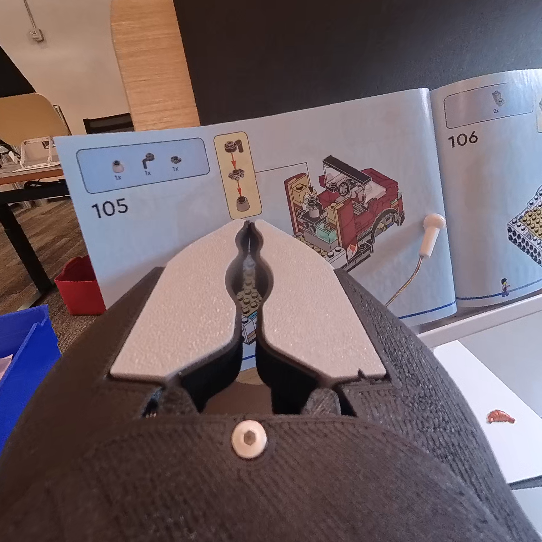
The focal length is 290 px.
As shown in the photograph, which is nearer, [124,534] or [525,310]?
[124,534]

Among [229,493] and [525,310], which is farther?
[525,310]

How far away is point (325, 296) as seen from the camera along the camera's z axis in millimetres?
88

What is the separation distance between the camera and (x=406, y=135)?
0.151m

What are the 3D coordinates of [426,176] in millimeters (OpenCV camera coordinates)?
(84, -53, 159)

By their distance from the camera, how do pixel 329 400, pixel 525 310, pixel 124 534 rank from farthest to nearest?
pixel 525 310 > pixel 329 400 > pixel 124 534

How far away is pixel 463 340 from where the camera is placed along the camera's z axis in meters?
0.375

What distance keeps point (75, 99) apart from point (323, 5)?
477.0 cm

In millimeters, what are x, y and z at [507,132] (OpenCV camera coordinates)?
(129, -78, 160)

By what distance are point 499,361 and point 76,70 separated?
4.857 m

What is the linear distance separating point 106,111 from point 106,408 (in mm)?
4694

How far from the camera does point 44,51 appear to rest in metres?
3.147

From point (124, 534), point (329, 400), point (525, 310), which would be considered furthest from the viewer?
point (525, 310)

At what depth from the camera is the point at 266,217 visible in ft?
0.464

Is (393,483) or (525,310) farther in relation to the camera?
(525,310)

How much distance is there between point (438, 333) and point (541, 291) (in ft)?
0.264

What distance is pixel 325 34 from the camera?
0.135m

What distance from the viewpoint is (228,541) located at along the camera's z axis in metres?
0.043

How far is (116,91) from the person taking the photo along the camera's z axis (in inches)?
135.30

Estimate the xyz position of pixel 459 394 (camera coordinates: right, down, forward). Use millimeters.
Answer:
(39, 25, 67)

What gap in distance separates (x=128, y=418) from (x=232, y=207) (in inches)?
3.88

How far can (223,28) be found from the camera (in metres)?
0.124

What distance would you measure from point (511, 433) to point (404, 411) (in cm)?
30.4
